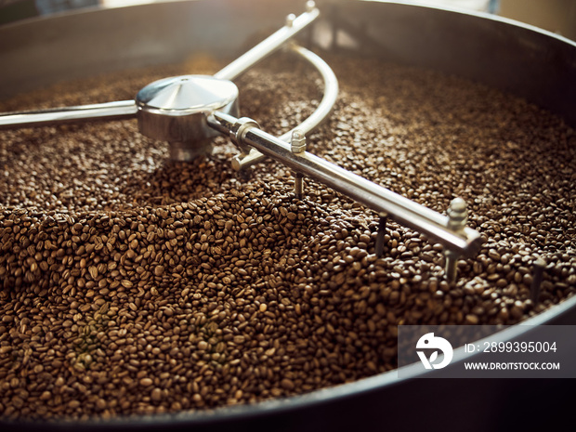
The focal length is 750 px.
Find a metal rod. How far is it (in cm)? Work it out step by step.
Position in the image: (356, 188)
Endpoints: (209, 115), (477, 247)
Span in pixels = sqrt((477 - 209)**2 + (247 - 115)**2) = 299 px
Physical span ~ 26.4 cm
Distance from the camera = focal length * physical span / span in pixels = 750 * 26.4 / 299 = 66.2 cm
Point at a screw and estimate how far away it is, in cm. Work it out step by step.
Position in the image: (457, 227)
Endpoints: (449, 281), (459, 198)
Span in pixels = sqrt((459 - 449)**2 + (281 - 198)**2) = 84 px
Physical span ~ 6.8 cm
Distance from the camera = focal length * physical span / span in pixels = 750 * 6.8 / 84 = 60.7 cm
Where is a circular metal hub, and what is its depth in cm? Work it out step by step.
Position in the image: (184, 111)
Endpoints: (138, 127), (238, 93)
Span in pixels = sqrt((238 - 138)**2 + (127 - 93)**2) = 106 px
Physical span ~ 12.4 cm
Distance from the camera = focal length * physical span / span in pixels = 750 * 12.4 / 106 = 87.7 cm
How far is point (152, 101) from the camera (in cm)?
88.9
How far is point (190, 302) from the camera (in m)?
0.718
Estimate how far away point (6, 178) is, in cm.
94.2
